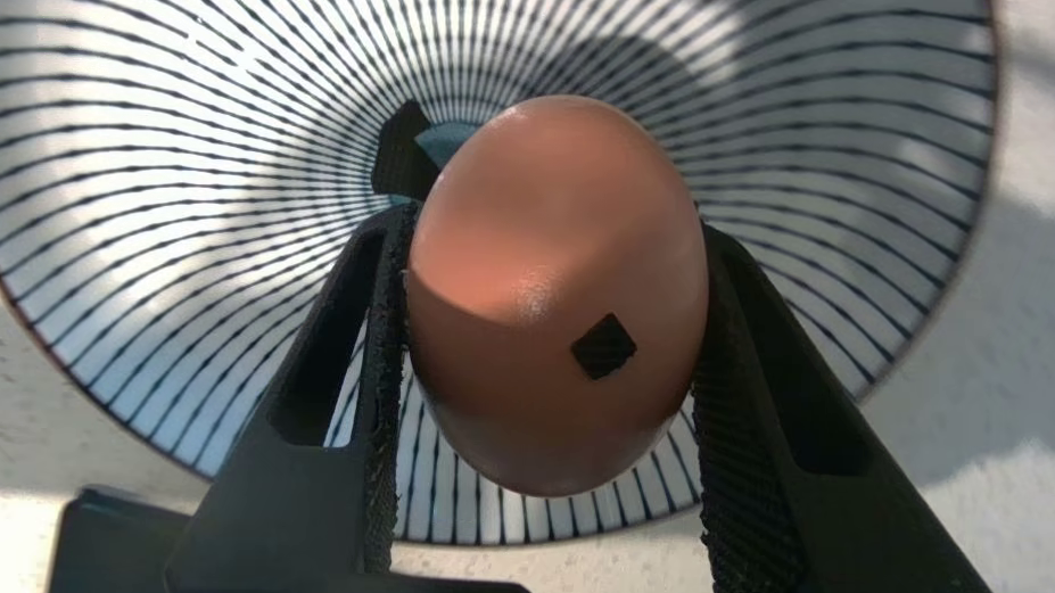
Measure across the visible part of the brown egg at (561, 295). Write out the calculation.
Real size ≈ 4.3 cm
Opposite edges: (409, 307), (707, 284)
Size in the image = √((707 - 409)² + (307 - 284)²) = 299 px
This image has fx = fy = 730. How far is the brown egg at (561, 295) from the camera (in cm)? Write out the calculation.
Distance = focal length × real size / size in the image = 730 × 4.3 / 299 = 10.5 cm
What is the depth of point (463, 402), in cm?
10.5
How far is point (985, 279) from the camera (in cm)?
17.6
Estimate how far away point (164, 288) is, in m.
0.171
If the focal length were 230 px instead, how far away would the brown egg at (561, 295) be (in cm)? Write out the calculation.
Distance = focal length × real size / size in the image = 230 × 4.3 / 299 = 3.3 cm
